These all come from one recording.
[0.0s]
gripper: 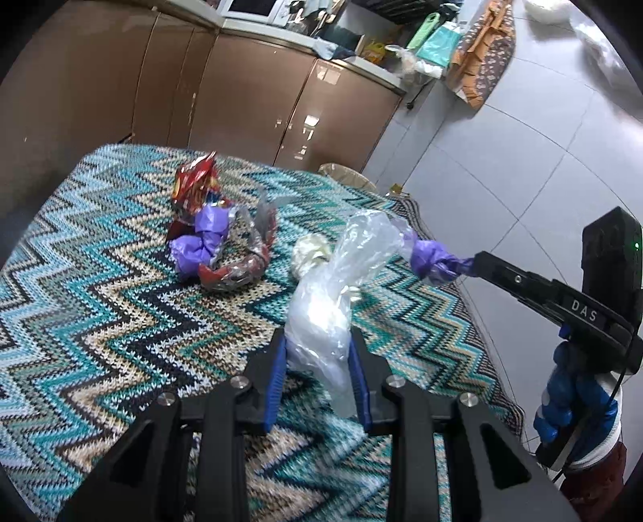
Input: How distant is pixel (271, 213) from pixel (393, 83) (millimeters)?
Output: It comes to 1119 mm.
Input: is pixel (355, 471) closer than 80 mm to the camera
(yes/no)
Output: No
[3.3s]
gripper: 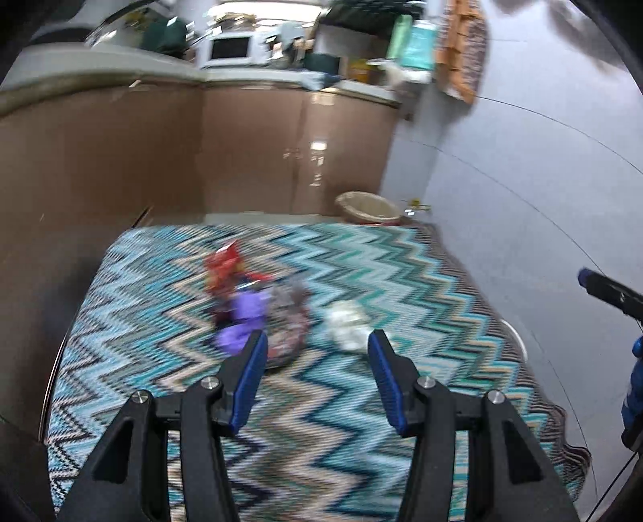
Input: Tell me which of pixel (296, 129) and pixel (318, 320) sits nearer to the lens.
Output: Pixel (318, 320) sits closer.
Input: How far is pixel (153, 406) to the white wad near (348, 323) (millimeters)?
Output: Somewhere around 190 mm.
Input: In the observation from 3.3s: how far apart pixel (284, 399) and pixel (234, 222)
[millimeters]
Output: About 1154 mm apart.
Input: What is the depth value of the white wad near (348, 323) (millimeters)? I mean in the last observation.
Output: 231 mm from the camera.
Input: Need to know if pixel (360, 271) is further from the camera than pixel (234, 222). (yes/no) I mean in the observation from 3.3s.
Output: No
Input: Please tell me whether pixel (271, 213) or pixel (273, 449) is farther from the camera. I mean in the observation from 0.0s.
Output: Probably pixel (271, 213).
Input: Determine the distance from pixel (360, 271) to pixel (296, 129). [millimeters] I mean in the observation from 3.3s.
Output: Best guess: 911 mm.
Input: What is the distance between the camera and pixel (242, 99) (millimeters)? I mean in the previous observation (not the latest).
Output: I'd say 866 mm.
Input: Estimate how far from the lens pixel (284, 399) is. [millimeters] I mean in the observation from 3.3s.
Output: Close to 195 mm.
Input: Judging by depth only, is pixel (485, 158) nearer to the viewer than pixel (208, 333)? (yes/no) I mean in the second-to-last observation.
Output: No
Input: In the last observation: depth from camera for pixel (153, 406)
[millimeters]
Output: I'd say 61 mm.
